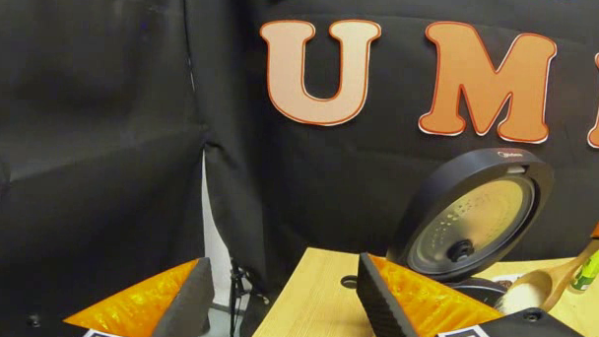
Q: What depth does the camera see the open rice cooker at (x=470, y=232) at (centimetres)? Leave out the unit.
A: 40.0
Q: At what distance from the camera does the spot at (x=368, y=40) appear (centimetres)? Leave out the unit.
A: 72.5
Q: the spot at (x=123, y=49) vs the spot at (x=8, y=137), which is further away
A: spot at (x=123, y=49)
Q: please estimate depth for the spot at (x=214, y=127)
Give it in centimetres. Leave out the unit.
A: 97.5
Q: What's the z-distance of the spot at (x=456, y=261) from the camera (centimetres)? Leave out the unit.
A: 41.8
